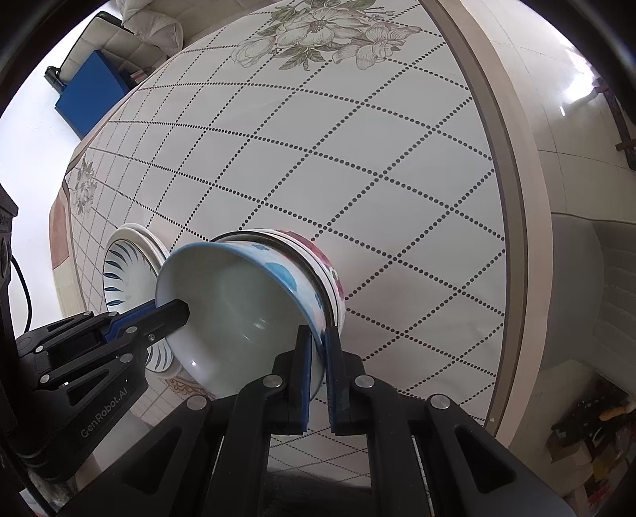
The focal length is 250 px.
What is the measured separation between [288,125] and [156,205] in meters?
0.196

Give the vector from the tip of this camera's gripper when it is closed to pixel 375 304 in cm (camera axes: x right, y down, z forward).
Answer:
(4.9, -0.7, 7.4)

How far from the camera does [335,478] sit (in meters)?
0.272

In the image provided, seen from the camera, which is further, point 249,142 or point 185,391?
point 185,391

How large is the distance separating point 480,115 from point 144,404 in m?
0.742

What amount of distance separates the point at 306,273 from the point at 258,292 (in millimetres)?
48

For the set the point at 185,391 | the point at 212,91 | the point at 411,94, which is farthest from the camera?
the point at 185,391

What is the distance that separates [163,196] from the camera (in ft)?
0.818

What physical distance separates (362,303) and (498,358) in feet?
0.496

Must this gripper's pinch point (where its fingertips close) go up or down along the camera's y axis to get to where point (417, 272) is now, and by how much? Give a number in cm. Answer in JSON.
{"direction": "up", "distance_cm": 3.5}

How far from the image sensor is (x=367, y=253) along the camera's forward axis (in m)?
0.197

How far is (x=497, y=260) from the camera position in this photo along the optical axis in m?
0.164

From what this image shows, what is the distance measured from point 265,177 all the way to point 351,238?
3.73 inches

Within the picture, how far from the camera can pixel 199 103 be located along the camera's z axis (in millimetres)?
211

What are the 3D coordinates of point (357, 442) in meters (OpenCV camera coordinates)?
(0.051, 0.210, 0.243)

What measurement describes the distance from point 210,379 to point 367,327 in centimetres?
13.7

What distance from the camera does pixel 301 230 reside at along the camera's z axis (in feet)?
0.686

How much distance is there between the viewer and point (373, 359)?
0.215 metres

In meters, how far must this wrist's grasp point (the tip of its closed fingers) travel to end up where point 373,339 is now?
0.099

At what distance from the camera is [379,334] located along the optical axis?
0.208 m

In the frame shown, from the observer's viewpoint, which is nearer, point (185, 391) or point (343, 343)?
point (343, 343)

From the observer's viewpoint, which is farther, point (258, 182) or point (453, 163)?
point (258, 182)

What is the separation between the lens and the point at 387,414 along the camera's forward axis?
5.9 cm

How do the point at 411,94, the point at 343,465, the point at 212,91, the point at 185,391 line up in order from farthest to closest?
the point at 185,391
the point at 343,465
the point at 212,91
the point at 411,94

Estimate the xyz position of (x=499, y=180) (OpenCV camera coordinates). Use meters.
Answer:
(0.151, -0.074, 0.150)

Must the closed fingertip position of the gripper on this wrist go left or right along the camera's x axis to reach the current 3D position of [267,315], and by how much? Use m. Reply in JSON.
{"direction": "left", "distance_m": 0.034}

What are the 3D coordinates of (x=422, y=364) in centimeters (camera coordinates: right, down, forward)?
(10.0, 8.8, 20.1)
